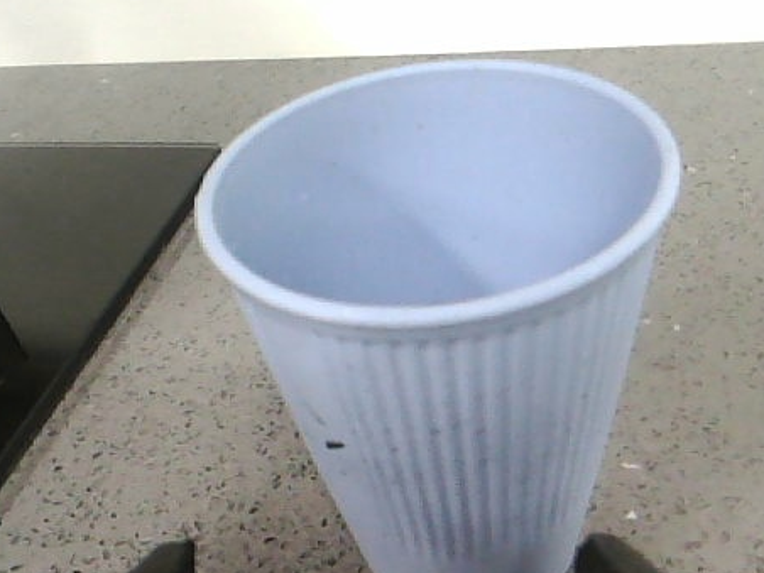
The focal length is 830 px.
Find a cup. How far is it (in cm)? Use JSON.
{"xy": [433, 232], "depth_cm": 19.2}
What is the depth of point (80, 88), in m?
0.460
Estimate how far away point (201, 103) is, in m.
0.429
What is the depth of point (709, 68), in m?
0.382
